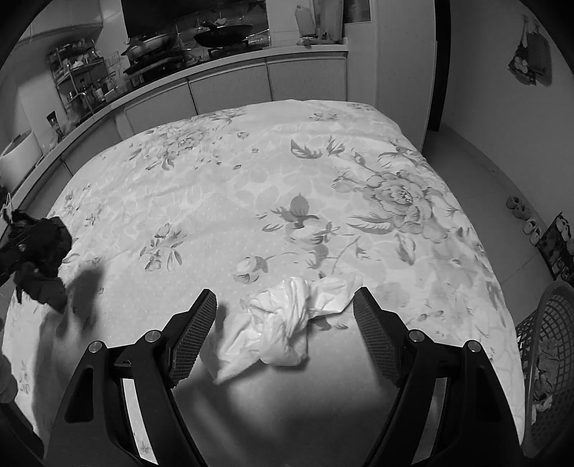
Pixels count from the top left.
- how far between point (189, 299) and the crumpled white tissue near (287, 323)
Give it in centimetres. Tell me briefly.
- Point (189, 299) and the crumpled white tissue near (287, 323) are 7.3cm apart.
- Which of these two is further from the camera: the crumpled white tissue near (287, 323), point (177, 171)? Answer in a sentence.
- Of the crumpled white tissue near (287, 323) and point (177, 171), the more remote from the camera is point (177, 171).
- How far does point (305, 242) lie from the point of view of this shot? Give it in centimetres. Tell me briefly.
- The distance from the camera to point (305, 242) is 14.7cm.
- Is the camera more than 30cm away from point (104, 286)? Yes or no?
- No.
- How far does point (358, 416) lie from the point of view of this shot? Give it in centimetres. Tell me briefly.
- From the lens, point (358, 416) is about 7.6cm away.
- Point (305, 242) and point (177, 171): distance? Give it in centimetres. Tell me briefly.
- The real-world distance between point (305, 242) and point (177, 171) is approximately 18.6cm.
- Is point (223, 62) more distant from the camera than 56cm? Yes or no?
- Yes.
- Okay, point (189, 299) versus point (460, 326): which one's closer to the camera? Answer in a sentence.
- Measured from the camera, the closer of point (189, 299) and point (460, 326) is point (460, 326).
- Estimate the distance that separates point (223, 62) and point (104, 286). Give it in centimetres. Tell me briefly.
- The real-world distance between point (223, 62) and point (104, 286) is approximately 100.3cm.
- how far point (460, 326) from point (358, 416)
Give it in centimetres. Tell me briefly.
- The Euclidean distance from point (460, 326) to point (358, 416) measures 7.7cm.
